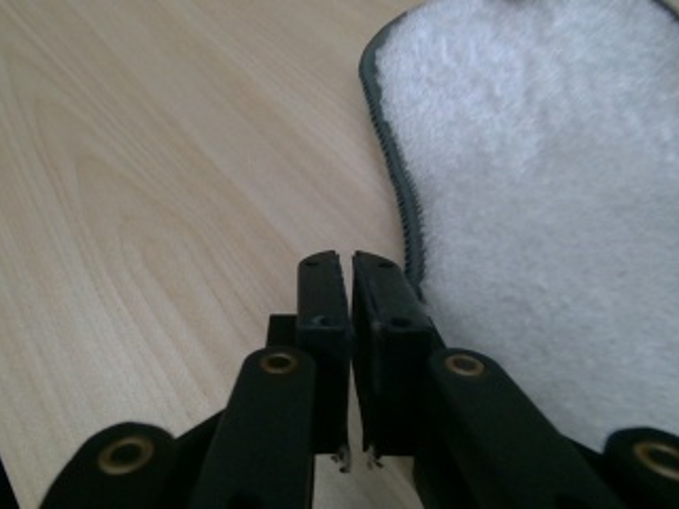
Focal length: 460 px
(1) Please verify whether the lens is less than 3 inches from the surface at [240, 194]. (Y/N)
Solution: N
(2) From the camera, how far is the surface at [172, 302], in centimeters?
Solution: 14.3 centimeters
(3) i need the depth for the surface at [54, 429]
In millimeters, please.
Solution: 131 millimeters
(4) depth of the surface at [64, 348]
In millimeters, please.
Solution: 140 millimeters
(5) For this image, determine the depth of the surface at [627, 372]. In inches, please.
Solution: 4.8 inches
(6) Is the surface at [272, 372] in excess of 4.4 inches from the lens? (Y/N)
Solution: N
